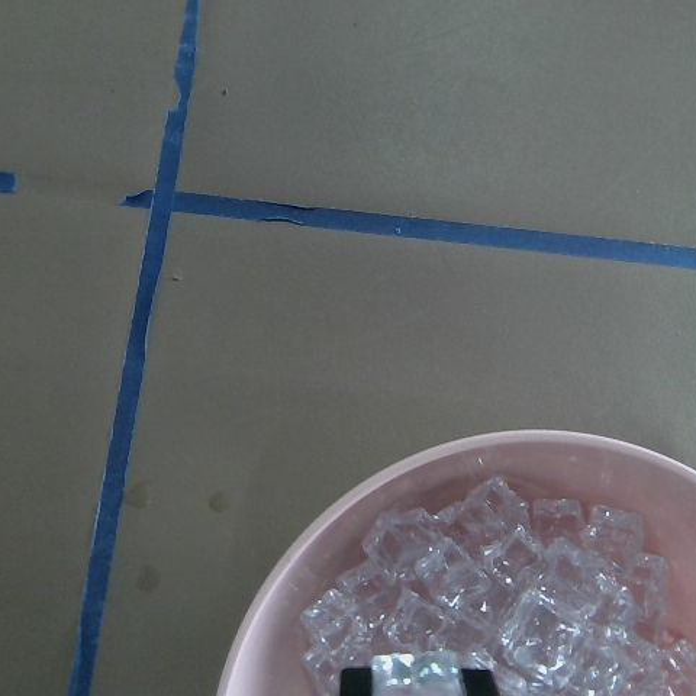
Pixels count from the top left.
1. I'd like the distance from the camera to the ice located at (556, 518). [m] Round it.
roughly 0.27 m
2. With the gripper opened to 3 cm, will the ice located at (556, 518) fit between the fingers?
yep
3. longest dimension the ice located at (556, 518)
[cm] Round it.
roughly 2 cm
